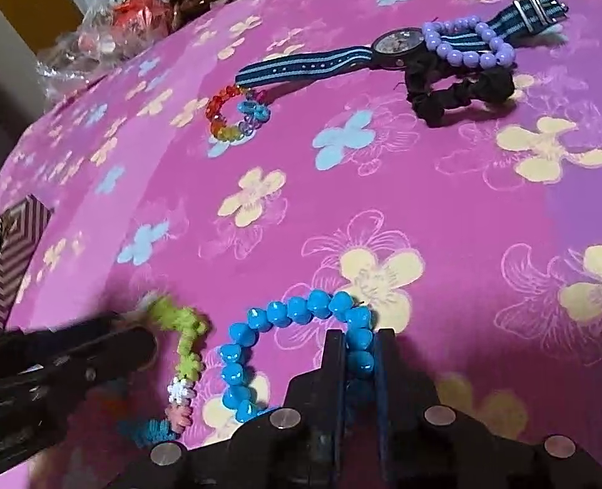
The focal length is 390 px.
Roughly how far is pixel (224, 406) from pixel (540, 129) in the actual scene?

7.2in

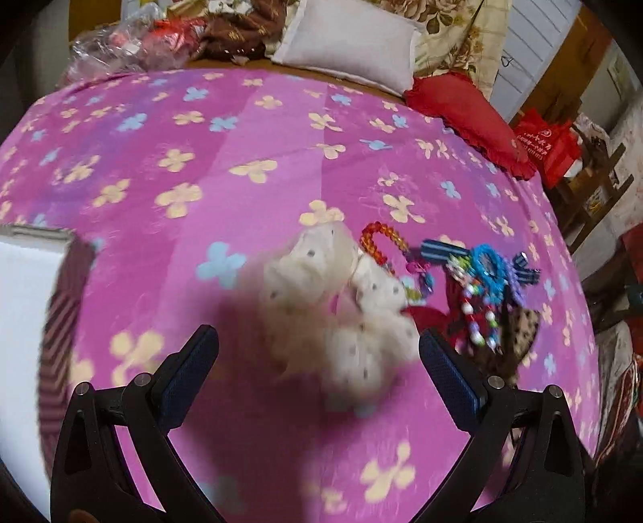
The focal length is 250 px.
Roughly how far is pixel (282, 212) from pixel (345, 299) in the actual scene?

3.9in

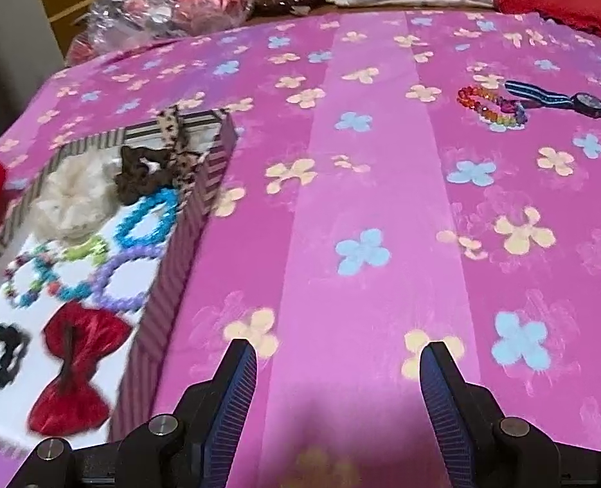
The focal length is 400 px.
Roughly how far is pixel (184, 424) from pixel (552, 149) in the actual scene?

14.4in

